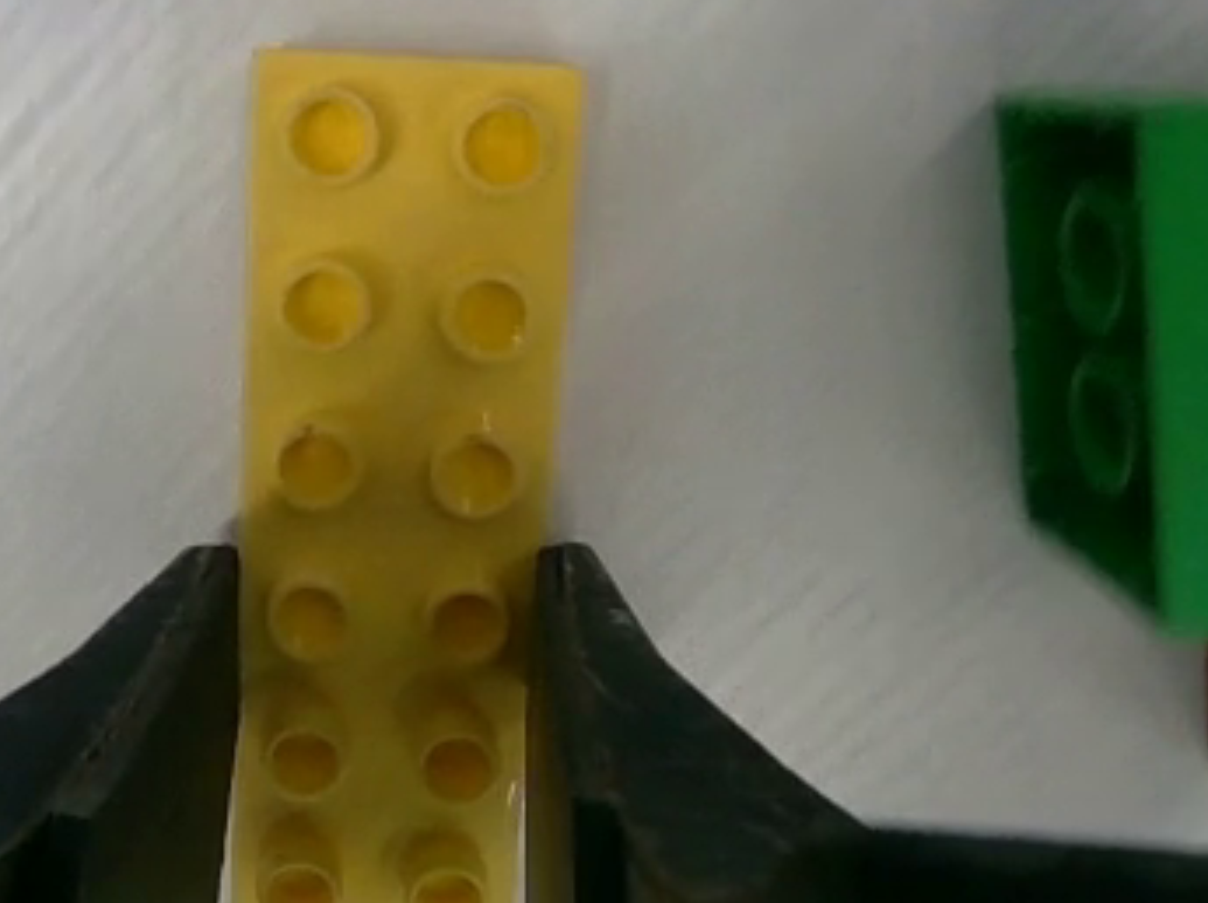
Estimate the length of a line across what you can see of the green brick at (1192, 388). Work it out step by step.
True span ≈ 4.4 cm
Edges: (1192, 103), (1192, 635)
Span in pixels = 635 − 103 = 532 px
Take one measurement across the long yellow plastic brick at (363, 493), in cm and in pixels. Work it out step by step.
True span ≈ 2.9 cm
Edges: (244, 487), (544, 503)
Span in pixels = √((544 − 244)² + (503 − 487)²) = 300 px
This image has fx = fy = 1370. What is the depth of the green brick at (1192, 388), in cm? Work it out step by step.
Depth = focal length × true span / span in pixels = 1370 × 4.4 / 532 = 11.3 cm
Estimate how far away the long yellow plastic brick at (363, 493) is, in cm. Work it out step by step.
Depth = focal length × true span / span in pixels = 1370 × 2.9 / 300 = 13.2 cm
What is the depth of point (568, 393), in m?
0.142
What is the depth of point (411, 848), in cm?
14.2
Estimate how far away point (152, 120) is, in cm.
13.6
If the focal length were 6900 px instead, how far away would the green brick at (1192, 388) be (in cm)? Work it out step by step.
Depth = focal length × true span / span in pixels = 6900 × 4.4 / 532 = 57.1 cm
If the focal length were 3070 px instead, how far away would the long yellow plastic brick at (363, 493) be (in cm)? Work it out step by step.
Depth = focal length × true span / span in pixels = 3070 × 2.9 / 300 = 29.7 cm
